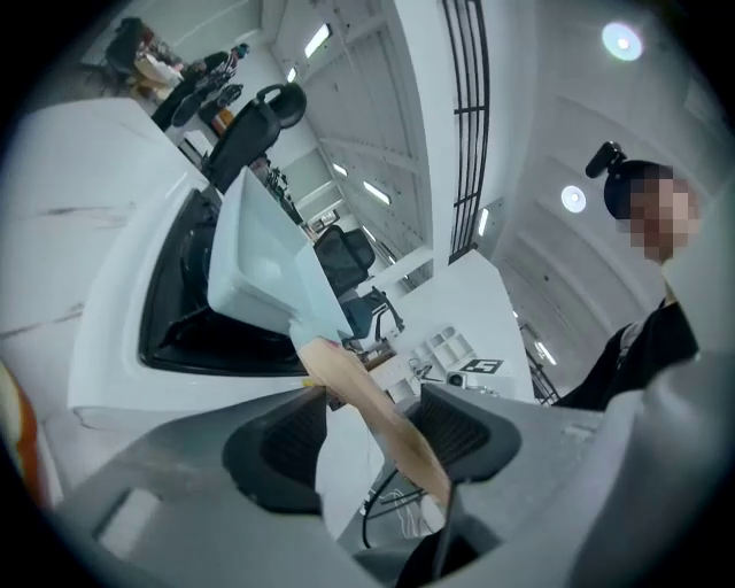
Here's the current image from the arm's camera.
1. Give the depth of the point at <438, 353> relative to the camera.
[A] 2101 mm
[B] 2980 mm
B
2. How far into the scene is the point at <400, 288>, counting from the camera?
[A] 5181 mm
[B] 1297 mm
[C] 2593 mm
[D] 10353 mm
A
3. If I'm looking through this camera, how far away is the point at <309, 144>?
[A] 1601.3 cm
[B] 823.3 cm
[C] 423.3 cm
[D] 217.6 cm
C
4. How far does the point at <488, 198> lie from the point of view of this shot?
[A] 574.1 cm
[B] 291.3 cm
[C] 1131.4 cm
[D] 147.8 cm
B
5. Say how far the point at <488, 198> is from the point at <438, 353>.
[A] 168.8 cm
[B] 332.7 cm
B
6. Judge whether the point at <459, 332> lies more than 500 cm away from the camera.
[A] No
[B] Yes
A
